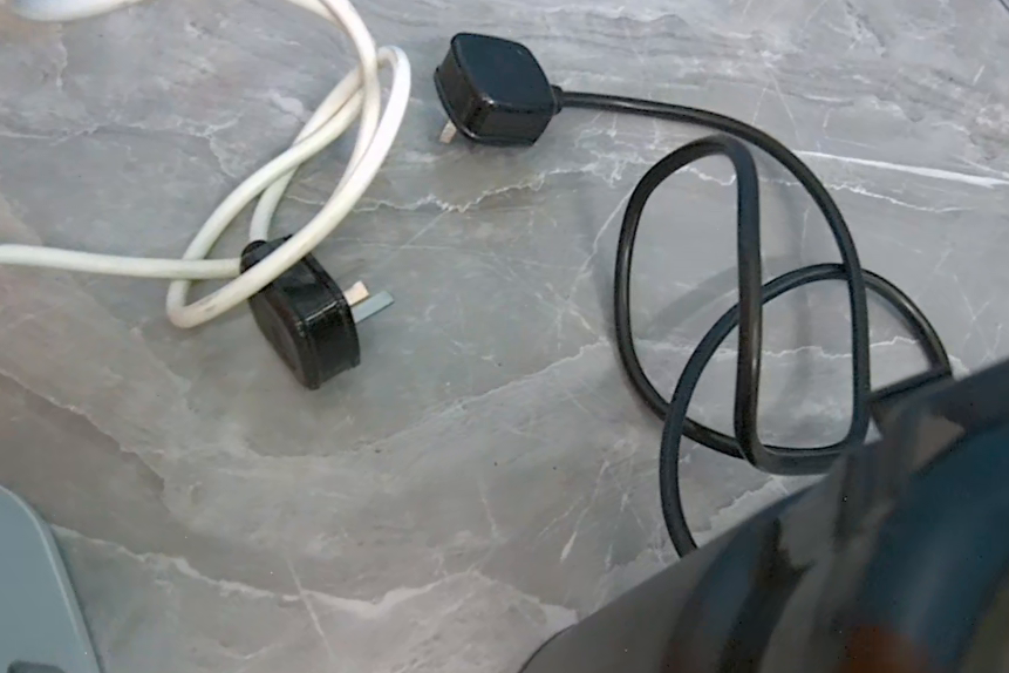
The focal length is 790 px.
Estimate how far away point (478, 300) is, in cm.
32.3
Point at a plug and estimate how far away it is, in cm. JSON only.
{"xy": [499, 101], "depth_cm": 31.5}
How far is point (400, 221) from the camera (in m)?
0.331
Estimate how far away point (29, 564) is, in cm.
23.8
